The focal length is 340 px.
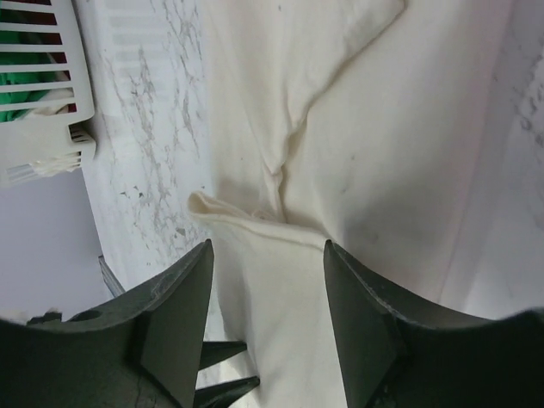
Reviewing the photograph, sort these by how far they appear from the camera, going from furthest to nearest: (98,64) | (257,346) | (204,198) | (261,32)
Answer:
(98,64) > (257,346) > (204,198) > (261,32)

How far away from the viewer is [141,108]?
35.6 cm

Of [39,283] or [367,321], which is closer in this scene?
[367,321]

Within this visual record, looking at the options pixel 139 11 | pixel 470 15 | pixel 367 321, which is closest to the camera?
pixel 367 321

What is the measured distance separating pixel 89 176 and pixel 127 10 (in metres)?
0.441

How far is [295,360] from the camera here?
235mm

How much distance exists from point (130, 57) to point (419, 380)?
377 mm

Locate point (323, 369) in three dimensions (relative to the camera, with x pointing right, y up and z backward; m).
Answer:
(0.033, -0.107, -0.216)

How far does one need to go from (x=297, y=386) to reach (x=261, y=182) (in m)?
0.149

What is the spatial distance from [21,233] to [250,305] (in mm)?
719

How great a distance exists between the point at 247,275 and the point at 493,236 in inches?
6.51

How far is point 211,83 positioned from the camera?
240 millimetres

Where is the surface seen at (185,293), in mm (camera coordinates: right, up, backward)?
(-26, -27, -103)

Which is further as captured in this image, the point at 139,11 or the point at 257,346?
the point at 139,11

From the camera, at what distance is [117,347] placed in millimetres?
59

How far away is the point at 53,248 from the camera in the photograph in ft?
2.597

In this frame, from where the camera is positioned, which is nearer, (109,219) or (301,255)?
(301,255)

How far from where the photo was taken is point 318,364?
0.716 ft

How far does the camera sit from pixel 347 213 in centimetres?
17.1

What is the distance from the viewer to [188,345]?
0.349 ft

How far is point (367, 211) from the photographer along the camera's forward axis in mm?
162

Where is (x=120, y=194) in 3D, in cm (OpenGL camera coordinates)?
(-23.5, 1.5, -52.1)

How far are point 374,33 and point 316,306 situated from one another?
0.149 m
